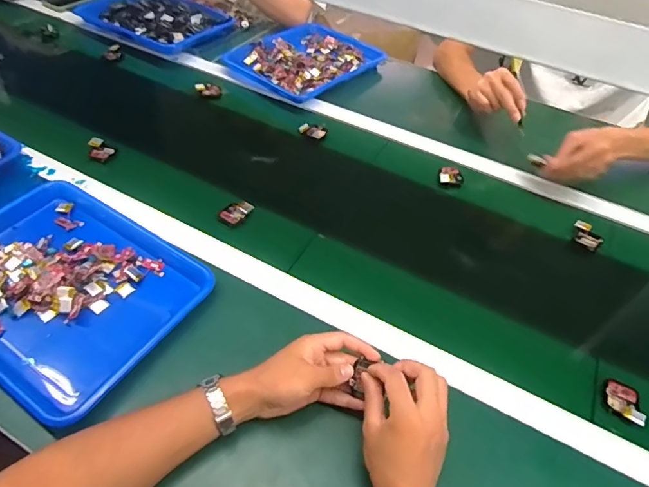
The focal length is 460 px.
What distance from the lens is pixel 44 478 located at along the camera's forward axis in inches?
14.67

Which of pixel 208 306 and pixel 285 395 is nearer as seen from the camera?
pixel 285 395

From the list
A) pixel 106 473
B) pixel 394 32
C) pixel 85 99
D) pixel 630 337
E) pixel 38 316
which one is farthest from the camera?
pixel 394 32

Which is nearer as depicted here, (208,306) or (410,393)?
(410,393)

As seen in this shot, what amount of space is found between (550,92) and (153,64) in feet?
2.911

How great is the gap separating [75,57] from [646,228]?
1.534m

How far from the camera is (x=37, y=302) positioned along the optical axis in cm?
53.5

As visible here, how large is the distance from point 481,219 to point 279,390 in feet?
3.067

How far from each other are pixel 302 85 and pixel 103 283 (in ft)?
1.883

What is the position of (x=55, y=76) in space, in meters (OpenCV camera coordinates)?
(-0.847, -0.523, 1.389)

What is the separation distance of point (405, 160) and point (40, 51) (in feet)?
3.741

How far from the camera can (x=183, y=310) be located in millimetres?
545

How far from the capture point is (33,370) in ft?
1.633

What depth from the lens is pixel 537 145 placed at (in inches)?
47.72

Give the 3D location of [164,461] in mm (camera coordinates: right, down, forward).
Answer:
(-152, 207, 426)

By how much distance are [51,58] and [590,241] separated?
1.457 m

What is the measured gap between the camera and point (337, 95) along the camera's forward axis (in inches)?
38.72

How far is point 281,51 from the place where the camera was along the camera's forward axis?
1011mm

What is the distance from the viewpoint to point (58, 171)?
0.718 meters

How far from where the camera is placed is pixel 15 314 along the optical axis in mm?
533

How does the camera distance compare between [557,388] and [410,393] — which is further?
[557,388]

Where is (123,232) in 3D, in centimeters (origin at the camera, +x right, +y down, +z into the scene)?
(-29.4, -1.6, 65.2)

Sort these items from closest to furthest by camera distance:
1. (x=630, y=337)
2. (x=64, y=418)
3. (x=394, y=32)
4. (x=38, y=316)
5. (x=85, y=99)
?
1. (x=64, y=418)
2. (x=38, y=316)
3. (x=630, y=337)
4. (x=85, y=99)
5. (x=394, y=32)
